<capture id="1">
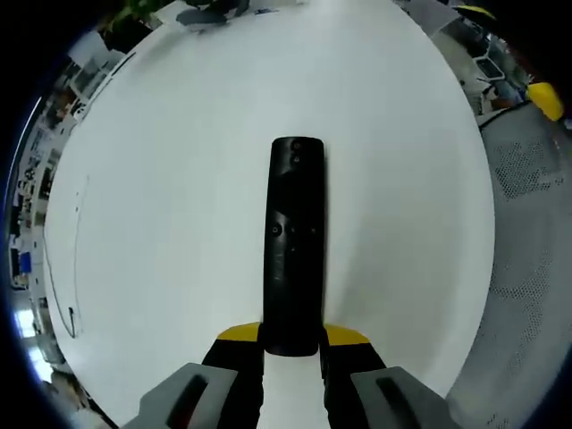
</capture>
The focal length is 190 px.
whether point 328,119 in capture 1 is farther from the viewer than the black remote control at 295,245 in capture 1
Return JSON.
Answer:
{"estimate": true}
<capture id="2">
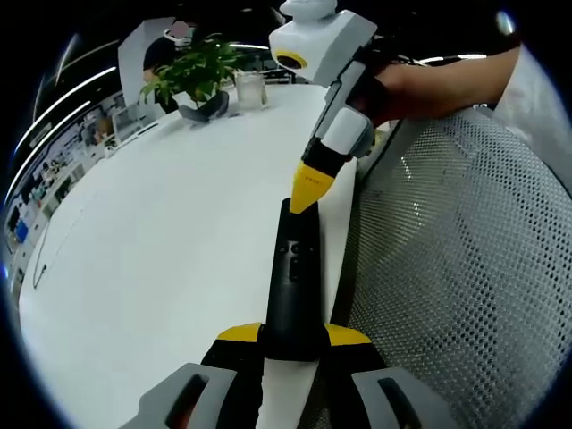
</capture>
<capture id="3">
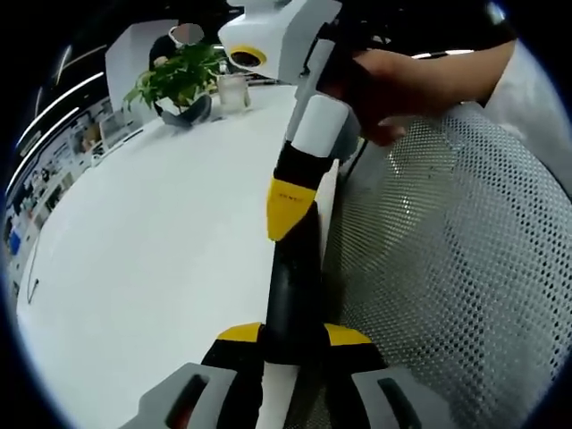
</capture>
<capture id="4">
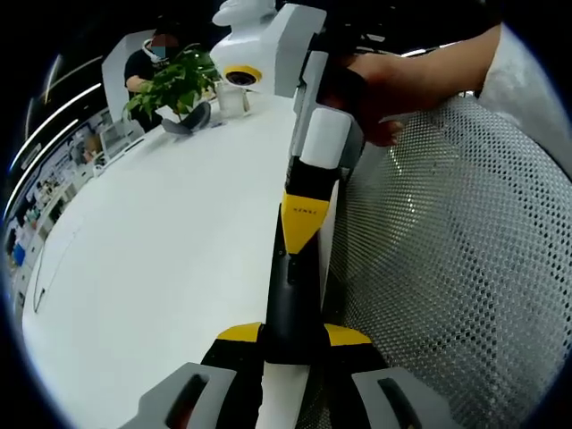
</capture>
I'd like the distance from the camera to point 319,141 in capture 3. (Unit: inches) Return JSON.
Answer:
{"estimate_in": 3.3}
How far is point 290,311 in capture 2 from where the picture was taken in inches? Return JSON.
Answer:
{"estimate_in": 4.3}
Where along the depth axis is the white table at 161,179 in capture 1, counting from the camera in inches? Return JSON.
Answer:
{"estimate_in": 5.6}
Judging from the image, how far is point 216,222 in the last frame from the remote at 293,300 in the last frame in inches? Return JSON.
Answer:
{"estimate_in": 5.3}
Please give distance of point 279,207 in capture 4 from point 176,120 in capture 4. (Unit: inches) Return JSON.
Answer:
{"estimate_in": 23.8}
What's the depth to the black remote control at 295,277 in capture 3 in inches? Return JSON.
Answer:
{"estimate_in": 4.9}
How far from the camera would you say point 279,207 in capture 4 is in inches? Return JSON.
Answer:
{"estimate_in": 8.3}
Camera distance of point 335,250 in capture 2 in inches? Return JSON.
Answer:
{"estimate_in": 6.6}
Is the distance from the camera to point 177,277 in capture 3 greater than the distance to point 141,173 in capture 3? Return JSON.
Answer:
{"estimate": false}
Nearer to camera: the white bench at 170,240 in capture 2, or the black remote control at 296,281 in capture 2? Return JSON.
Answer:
{"estimate": "black remote control"}
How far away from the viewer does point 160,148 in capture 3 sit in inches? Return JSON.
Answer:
{"estimate_in": 14.8}
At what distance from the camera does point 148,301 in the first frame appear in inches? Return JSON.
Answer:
{"estimate_in": 5.1}
